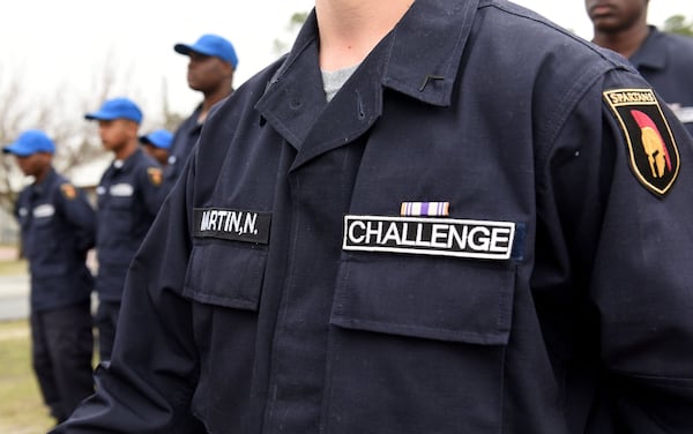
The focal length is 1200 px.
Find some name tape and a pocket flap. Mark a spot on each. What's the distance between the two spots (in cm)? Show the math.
Name tape: at (232, 224), depth ~ 109.1 cm
Pocket flap: at (425, 298), depth ~ 99.6 cm
Gap in the image plane ~ 18.0 cm
Depth gap = 109.1 - 99.6 = 9.5 cm
Total distance = sqrt(gap in the image plane**2 + depth gap**2) = sqrt(18.0**2 + 9.5**2) = 20.4 cm
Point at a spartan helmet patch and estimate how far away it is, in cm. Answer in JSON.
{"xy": [646, 137], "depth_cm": 99.8}
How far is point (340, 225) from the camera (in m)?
1.031
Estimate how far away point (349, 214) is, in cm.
102.2
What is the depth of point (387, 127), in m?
1.025
